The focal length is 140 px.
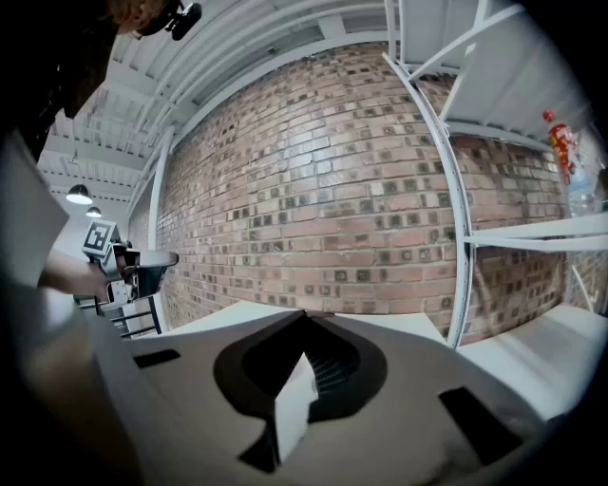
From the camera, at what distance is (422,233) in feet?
1.344

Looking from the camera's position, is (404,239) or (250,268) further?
(250,268)

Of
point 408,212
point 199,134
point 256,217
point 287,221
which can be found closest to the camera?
point 408,212

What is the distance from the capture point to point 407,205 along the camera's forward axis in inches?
16.91

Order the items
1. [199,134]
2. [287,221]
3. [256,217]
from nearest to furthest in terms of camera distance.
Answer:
[287,221] < [256,217] < [199,134]

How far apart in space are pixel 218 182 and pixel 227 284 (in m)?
0.644

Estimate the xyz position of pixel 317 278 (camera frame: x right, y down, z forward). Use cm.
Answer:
(5.4, 14.9, 55.1)

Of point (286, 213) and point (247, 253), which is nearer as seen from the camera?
point (286, 213)

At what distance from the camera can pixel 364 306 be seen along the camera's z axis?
481 millimetres

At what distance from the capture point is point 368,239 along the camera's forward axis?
1.582 feet

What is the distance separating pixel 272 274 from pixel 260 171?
0.517m

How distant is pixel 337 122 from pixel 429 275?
2.358 feet

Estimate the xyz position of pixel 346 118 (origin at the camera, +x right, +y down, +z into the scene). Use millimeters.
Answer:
(187, -546, 506)

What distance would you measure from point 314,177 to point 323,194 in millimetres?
83

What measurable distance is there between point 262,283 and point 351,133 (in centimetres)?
77.8

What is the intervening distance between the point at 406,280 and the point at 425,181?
0.360 metres

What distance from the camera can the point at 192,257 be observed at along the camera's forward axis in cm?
92.5

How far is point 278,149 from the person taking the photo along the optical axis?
63.4 centimetres

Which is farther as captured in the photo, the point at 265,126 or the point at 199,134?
the point at 199,134

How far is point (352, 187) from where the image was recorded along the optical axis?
50.3 centimetres

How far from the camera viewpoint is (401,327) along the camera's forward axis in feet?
1.152

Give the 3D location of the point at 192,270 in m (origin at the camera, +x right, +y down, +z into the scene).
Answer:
(-0.857, 0.224, 0.925)

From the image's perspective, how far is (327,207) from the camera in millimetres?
540
